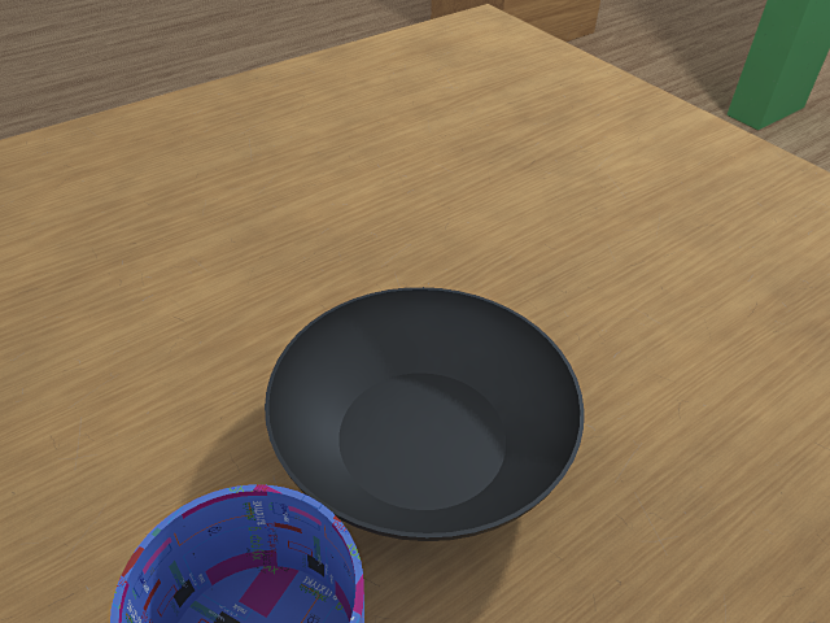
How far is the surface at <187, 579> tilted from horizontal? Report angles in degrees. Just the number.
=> 86
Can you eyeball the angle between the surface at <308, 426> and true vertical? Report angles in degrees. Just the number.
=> 50
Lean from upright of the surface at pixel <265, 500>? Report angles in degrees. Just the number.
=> 0
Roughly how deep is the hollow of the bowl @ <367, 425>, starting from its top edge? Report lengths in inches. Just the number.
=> 1.3
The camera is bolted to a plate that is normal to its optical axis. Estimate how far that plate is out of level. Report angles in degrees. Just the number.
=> 46
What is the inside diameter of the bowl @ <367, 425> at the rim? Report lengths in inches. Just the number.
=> 5.5
